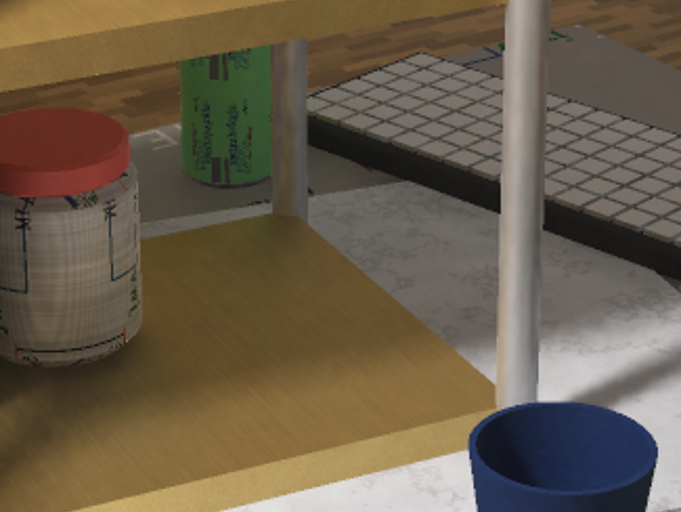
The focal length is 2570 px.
Query: How far away from the viewer does the spot at pixel (216, 13) sit?
Result: By my estimate, the spot at pixel (216, 13) is 99.2 cm from the camera.
Query: distance from camera to the spot at pixel (112, 185)?
Result: The camera is separated from the spot at pixel (112, 185) by 114.3 cm.
Query: Please report the distance between the lens and the spot at pixel (503, 328).
Result: The z-distance from the camera to the spot at pixel (503, 328) is 111.3 cm.
